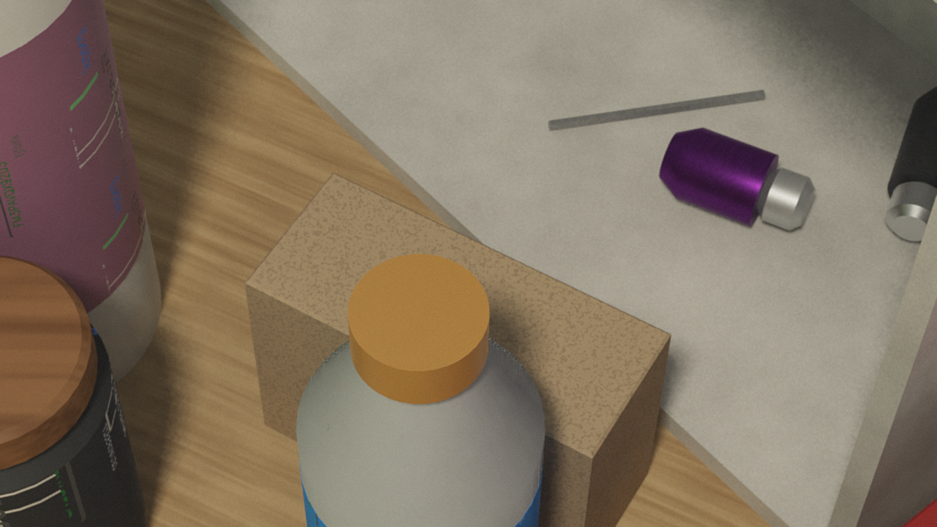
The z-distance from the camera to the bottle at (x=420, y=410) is 16.9 inches.
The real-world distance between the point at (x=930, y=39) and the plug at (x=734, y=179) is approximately 3.9 inches.
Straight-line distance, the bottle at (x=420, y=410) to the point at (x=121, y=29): 11.2 inches.
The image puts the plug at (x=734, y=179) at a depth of 23.6 inches.
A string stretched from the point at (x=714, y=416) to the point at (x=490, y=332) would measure 3.7 inches.
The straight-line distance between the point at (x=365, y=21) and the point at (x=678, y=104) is 4.3 inches.
